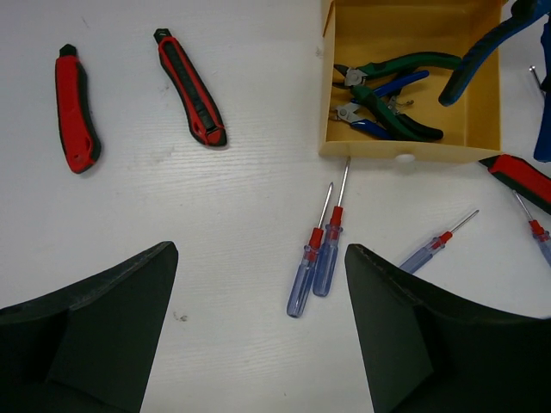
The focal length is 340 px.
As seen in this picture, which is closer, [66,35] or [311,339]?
[311,339]

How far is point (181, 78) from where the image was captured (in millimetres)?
389

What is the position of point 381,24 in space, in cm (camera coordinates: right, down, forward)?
(13.6, -23.3, 41.3)

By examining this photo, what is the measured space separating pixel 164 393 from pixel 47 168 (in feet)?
0.97

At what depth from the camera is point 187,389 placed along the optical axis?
377 millimetres

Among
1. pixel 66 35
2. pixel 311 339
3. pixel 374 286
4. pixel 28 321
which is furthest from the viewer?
pixel 66 35

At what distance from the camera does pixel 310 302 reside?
386mm

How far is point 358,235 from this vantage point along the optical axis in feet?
1.29

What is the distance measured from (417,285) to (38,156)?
0.45 metres

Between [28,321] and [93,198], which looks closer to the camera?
[28,321]

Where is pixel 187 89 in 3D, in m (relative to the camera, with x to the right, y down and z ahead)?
(-0.098, -0.141, 0.387)

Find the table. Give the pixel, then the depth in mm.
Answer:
(215, 199), 395 mm

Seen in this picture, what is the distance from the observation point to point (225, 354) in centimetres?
38.0

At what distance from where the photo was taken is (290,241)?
0.39m

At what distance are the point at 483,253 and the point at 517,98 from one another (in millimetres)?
196

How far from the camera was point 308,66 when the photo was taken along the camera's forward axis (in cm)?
40.8

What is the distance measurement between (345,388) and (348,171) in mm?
248

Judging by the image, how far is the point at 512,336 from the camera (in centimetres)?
4.7
